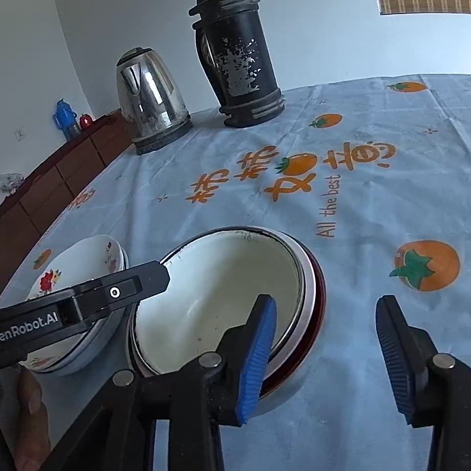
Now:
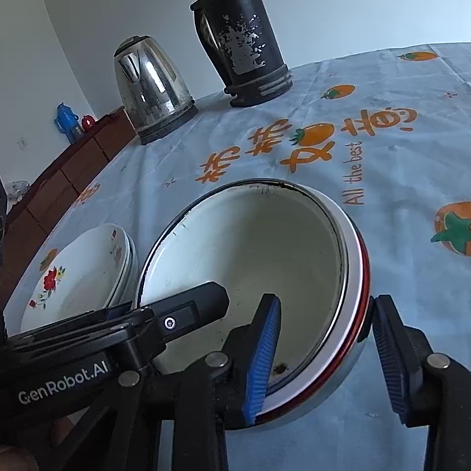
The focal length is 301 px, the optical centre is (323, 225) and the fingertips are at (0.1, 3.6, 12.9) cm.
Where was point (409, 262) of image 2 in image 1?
[367, 293]
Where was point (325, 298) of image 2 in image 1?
[285, 323]
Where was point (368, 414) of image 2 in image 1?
[320, 420]
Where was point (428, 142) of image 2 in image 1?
[400, 180]
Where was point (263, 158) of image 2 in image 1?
[249, 184]
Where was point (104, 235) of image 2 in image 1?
[100, 245]
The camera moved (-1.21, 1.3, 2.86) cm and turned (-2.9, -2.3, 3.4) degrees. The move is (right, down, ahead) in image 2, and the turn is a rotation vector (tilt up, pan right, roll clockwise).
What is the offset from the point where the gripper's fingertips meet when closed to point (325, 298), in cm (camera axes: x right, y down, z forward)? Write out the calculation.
Match in image 1: (285, 323)
Lens distortion: too large to triangulate
Estimated depth ≈ 13.5 cm
Right of the camera = (x - centre x) · depth / focal length = (325 - 323) · 13.5 / 301 = 0.1 cm
Down from the camera = (y - centre y) · depth / focal length = (298 - 225) · 13.5 / 301 = 3.3 cm
Offset = (right, down, depth) - fingertips = (0.1, 3.3, 13.5) - (0.1, 3.6, 12.9) = (0.0, -0.3, 0.6) cm
Between the fingers? maybe
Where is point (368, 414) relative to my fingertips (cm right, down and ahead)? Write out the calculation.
Match in image 1: (320, 420)
Lens distortion: too large to triangulate
Estimated depth ≈ 12.6 cm
Right of the camera ≈ 2.2 cm
Down from the camera ≈ 9.3 cm
Offset = (right, down, depth) - fingertips = (2.2, 9.3, 12.6) - (0.1, 3.6, 12.9) = (2.1, 5.7, -0.3) cm
Between the fingers? no
